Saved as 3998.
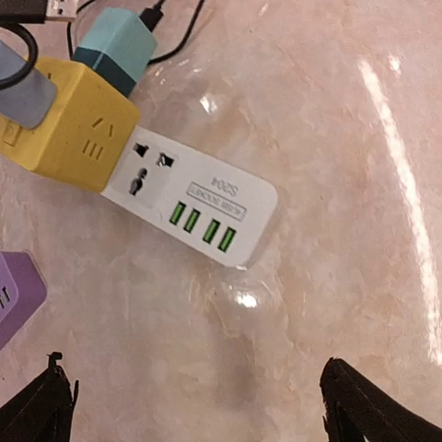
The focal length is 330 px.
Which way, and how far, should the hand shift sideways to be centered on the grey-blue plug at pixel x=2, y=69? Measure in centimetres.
Left 7.8 centimeters.
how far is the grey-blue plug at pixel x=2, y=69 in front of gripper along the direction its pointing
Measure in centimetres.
6.1 centimeters.
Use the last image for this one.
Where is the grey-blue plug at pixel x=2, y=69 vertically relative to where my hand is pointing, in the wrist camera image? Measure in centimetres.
Up 9.6 centimeters.
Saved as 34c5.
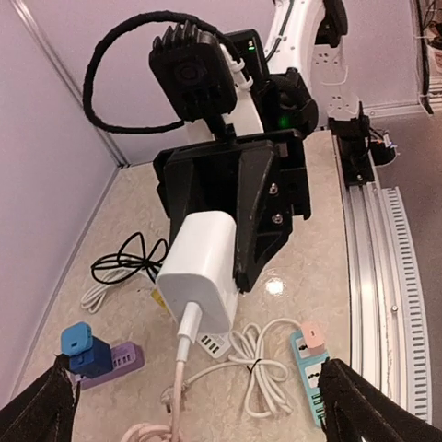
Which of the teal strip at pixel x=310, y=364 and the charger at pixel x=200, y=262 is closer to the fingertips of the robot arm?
The charger.
